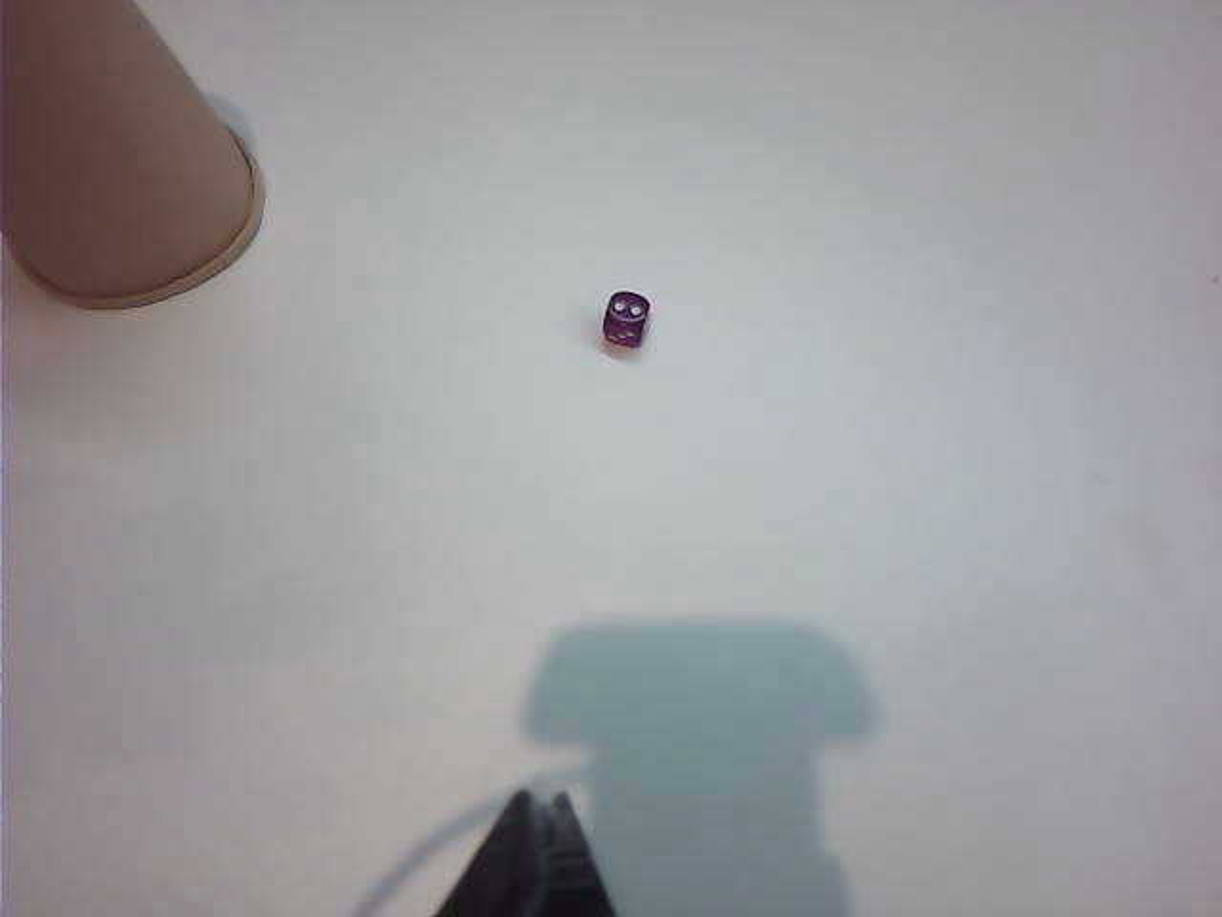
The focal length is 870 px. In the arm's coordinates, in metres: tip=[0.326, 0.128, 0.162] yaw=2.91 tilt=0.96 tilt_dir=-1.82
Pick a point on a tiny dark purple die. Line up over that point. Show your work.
Tiny dark purple die: pixel (625, 316)
Where the gripper would land: (572, 817)
Gap right in the picture: about 0.009 m
Gap up in the picture: about 0.134 m
Picture right, in the arm's axes = (cos(yaw), sin(yaw)) = (cos(2.91), sin(2.91)) = (-0.973, 0.230)
Picture up, in the arm's axes = (-sin(yaw), cos(yaw)) = (-0.230, -0.973)
Move = gap right * picture right + gap up * picture up = 0.009 * (-0.973, 0.230) + 0.134 * (-0.230, -0.973) = (-0.040, -0.128) m
Goal = tip + move = (0.326, 0.128) + (-0.040, -0.128) = (0.286, 0.000) m
Length of the move = sqrt((-0.040)^2 + (-0.128)^2) = 0.134 m
Lined up already (within 0.02 m)? 0.134 >= 0.02, so no
